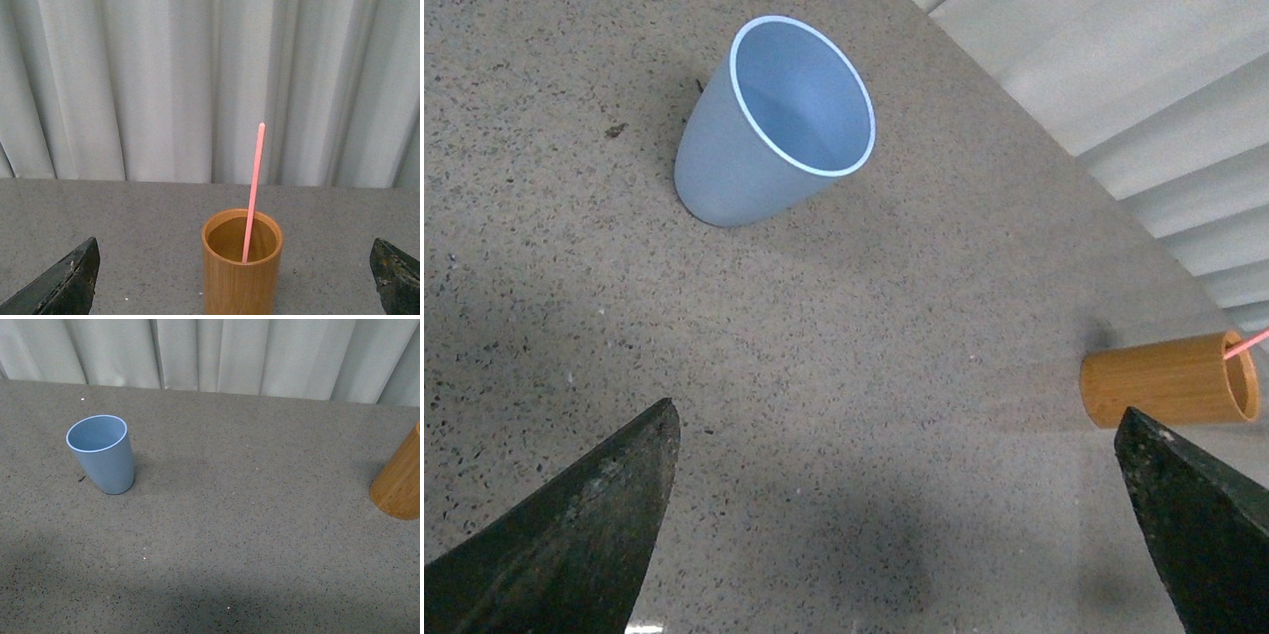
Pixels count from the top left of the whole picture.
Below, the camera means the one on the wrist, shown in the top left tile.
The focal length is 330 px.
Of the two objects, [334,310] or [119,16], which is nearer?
[334,310]

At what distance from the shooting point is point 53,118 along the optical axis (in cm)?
60.5

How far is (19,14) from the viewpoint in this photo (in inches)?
21.01

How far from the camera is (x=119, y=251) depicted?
0.481 metres

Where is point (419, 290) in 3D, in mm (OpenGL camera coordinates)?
(51, -32, -79)

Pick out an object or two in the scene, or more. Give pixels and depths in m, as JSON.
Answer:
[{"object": "holder", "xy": [240, 294], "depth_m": 0.312}]

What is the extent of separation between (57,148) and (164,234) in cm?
29.0

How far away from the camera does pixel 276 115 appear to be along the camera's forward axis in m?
0.614

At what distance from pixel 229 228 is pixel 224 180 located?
31.7 cm

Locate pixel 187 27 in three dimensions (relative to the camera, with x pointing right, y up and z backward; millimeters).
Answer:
(-34, 197, -509)

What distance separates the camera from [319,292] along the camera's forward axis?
421 mm

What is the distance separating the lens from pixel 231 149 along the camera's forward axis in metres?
0.645

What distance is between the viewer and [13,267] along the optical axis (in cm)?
45.0

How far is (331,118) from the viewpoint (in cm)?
58.8

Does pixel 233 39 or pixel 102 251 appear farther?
pixel 233 39

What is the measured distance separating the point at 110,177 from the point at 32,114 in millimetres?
181

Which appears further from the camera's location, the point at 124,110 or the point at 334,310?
the point at 124,110

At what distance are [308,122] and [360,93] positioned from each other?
0.353 feet
